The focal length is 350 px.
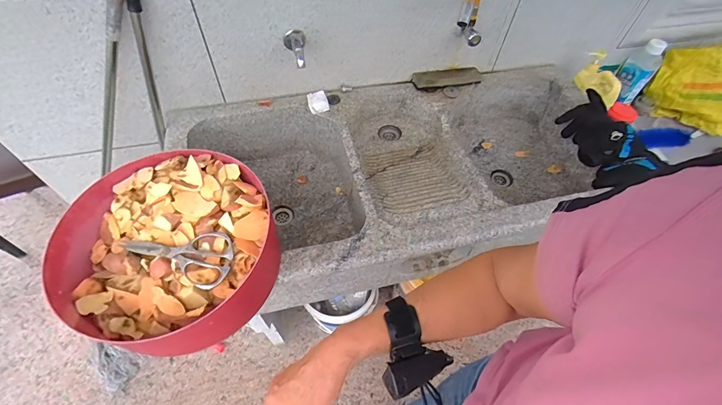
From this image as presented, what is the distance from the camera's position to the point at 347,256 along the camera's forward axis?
2.331 feet

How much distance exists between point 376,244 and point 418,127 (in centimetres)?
48.0

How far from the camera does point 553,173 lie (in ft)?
3.743

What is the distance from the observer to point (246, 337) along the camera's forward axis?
52.39 inches

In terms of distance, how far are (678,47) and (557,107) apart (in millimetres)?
546

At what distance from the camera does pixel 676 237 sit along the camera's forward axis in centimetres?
18.4

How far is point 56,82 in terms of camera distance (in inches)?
31.48

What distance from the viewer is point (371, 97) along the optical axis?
100.6cm

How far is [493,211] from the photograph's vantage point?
2.637 feet

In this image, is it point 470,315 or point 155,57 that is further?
point 155,57

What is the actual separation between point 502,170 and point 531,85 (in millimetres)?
290

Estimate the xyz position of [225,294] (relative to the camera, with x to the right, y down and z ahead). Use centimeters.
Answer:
(-23.7, 16.1, 61.4)

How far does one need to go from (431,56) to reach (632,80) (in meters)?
0.838

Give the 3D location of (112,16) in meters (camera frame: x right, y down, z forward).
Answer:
(-0.493, -0.369, 0.694)

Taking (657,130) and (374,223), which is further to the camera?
(657,130)

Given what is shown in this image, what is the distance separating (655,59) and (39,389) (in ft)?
8.018

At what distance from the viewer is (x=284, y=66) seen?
0.906 meters

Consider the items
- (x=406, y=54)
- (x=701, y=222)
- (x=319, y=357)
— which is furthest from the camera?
(x=406, y=54)

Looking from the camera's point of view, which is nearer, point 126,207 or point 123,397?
point 126,207

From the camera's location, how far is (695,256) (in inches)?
6.84

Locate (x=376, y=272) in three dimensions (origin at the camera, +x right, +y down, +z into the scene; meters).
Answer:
(0.037, 0.168, 0.840)

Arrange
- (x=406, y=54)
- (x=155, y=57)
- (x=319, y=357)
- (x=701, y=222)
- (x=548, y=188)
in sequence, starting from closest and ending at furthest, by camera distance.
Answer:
(x=701, y=222) < (x=319, y=357) < (x=155, y=57) < (x=406, y=54) < (x=548, y=188)

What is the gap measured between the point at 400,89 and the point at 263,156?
0.460 m
